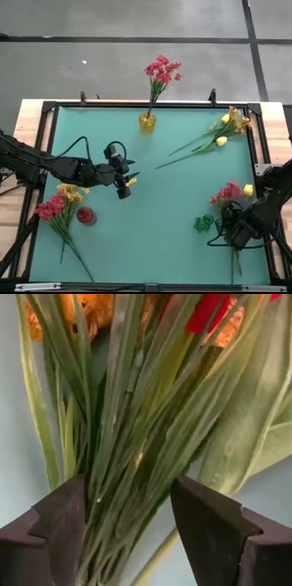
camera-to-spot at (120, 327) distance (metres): 0.091
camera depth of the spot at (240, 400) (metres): 0.107
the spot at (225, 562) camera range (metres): 0.071
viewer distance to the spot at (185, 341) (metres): 0.095
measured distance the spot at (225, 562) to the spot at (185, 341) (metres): 0.071
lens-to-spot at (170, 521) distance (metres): 0.123
